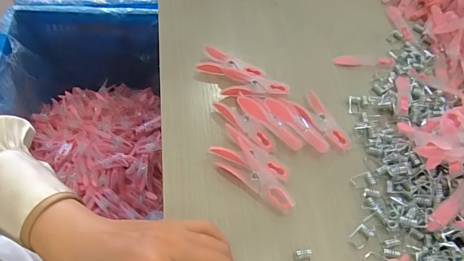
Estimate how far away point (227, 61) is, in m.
0.395
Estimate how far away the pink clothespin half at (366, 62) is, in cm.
44.2
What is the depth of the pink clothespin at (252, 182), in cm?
32.8
